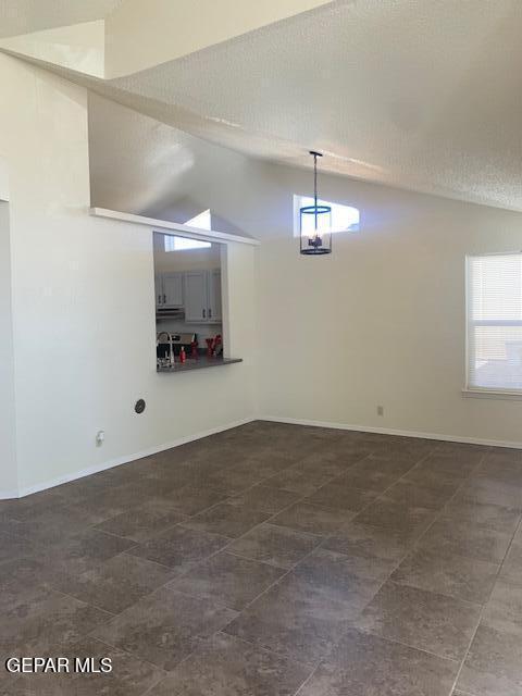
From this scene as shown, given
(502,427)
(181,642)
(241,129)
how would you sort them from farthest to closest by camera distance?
1. (502,427)
2. (241,129)
3. (181,642)

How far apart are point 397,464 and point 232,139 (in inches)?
133

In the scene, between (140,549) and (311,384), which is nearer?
(140,549)

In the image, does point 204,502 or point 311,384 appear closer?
point 204,502

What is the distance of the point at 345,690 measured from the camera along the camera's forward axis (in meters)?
1.94

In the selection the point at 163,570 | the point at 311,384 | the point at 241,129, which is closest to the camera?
the point at 163,570

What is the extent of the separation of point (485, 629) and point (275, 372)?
4.67 metres

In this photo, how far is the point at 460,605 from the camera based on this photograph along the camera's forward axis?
250cm

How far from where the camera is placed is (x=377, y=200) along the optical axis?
5.93 meters

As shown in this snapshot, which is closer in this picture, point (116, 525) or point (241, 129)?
point (116, 525)

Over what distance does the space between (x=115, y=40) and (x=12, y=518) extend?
3262 millimetres

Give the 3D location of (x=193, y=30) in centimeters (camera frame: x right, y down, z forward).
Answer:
(-36, -167, 279)

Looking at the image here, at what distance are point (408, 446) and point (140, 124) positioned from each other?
416 centimetres

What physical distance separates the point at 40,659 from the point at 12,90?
372 centimetres

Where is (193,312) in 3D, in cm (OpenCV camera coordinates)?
(-95, -49, 744)

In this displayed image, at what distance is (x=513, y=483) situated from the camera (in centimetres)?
426

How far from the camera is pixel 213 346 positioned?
23.2 ft

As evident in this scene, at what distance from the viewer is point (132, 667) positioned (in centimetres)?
207

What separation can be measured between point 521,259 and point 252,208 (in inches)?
126

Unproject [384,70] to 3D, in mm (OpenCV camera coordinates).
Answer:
(567, -1276, 2441)

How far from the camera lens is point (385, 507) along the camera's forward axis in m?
3.78

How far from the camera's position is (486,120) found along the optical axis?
2609mm

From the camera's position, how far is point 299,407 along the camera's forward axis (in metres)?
6.67
